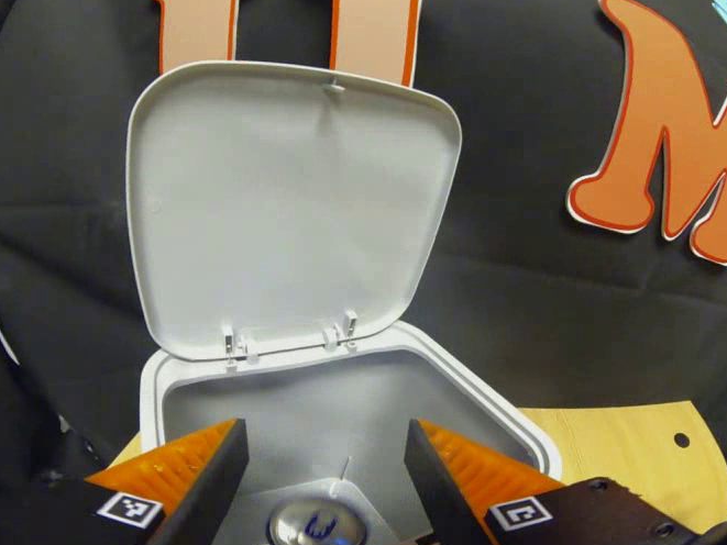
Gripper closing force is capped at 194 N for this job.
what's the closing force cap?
194 N
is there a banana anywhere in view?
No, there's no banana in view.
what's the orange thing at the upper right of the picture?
It's a cut-out letter that looks like an M.
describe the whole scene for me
A white and grey container stands with its hinged top swung up, and a shiny silver round item sits inside it. Two gripper fingers with orange pads reach in from the bottom of the frame. Behind is dark fabric with orange cut-out letters, and some pale wood shows at the lower right.
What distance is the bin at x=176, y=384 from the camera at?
about 0.192 m
